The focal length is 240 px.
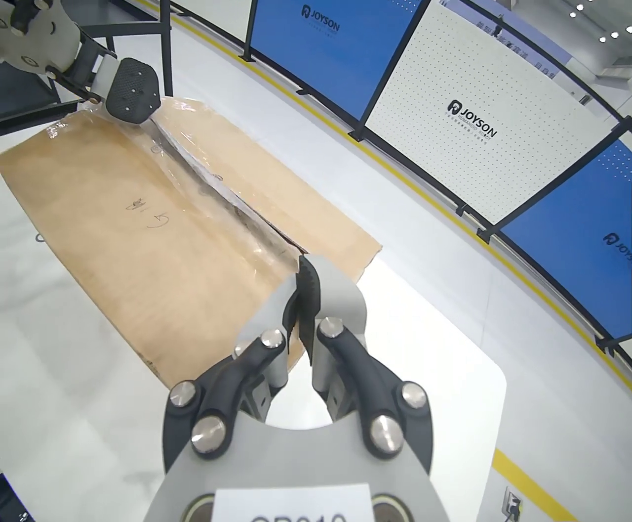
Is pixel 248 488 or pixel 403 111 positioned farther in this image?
pixel 403 111

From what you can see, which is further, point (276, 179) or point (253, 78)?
point (253, 78)

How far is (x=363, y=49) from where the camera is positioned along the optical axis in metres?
1.952

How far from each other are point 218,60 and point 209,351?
10.203 ft

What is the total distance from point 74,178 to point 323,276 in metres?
0.232

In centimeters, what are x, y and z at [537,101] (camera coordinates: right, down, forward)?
(157.9, -108.5, 145.3)

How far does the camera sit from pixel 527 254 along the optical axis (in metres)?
2.003

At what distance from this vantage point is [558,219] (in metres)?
1.727

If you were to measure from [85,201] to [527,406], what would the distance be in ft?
6.654

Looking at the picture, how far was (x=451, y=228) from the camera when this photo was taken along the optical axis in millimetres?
1946

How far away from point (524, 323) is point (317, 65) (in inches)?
113.27

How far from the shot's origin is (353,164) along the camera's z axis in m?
1.995

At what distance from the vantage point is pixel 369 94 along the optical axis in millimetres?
2129

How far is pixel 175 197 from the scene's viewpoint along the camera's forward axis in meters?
0.202

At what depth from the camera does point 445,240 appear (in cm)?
183.0

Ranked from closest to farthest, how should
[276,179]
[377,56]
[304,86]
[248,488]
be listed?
[248,488], [276,179], [377,56], [304,86]

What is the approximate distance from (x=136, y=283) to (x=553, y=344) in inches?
98.62

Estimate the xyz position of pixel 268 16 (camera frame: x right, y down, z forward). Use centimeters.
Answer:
(-39.7, -247.5, 223.6)

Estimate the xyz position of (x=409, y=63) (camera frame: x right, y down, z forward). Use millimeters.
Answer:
(820, -1578, 1801)

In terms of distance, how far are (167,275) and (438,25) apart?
244.5cm

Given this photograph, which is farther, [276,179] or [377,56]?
[377,56]

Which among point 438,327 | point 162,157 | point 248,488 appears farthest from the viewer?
point 438,327

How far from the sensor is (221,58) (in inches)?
92.43
